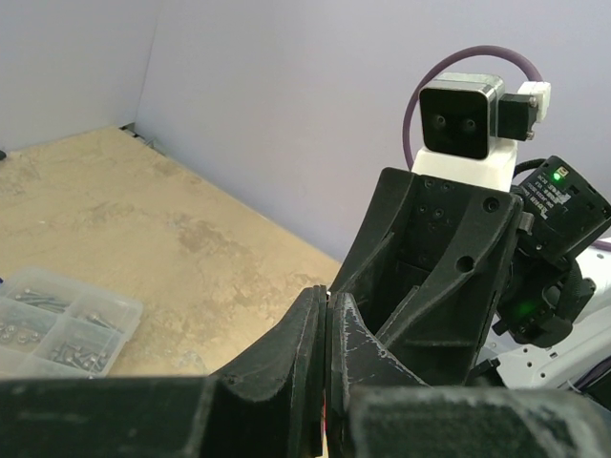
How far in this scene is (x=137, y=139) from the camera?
2.779 ft

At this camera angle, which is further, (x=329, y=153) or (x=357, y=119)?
(x=329, y=153)

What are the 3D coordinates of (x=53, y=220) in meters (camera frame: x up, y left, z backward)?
(0.011, 0.346, -0.607)

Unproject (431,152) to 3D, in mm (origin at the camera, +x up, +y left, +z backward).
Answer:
(47, -77, -242)

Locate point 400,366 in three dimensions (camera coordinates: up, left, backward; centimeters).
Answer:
(-2.6, -1.8, -7.7)

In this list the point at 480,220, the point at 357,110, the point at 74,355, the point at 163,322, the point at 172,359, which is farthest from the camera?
the point at 357,110

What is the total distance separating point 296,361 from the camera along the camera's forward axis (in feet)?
0.27

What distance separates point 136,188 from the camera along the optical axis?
73.1 centimetres

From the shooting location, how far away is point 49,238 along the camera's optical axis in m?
0.58

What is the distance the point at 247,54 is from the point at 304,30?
0.12 m

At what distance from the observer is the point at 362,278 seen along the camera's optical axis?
0.19 meters

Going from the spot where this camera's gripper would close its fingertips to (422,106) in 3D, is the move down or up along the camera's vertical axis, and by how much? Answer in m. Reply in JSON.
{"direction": "up", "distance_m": 0.096}

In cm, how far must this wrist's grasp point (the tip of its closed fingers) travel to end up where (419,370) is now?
7.2

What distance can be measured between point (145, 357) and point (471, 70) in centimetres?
60.8

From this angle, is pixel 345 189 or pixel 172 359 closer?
pixel 172 359

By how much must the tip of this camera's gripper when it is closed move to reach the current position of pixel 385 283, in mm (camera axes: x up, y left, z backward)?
(-3, -32, -59)

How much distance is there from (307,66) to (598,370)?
627mm

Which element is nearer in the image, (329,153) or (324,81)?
(324,81)

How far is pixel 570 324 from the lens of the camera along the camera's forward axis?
0.29 m

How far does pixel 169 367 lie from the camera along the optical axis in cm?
50.3

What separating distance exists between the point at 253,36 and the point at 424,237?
644mm

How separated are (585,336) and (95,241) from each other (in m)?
0.64

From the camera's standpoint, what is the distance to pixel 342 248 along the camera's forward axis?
0.84 meters

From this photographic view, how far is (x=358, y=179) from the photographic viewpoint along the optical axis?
0.77m

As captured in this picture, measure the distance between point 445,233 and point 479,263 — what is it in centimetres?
2.9

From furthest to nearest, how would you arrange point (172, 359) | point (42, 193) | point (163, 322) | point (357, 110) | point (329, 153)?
point (329, 153)
point (357, 110)
point (42, 193)
point (163, 322)
point (172, 359)

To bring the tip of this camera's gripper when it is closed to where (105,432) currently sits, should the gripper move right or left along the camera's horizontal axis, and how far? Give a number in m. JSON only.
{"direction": "left", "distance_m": 0.024}
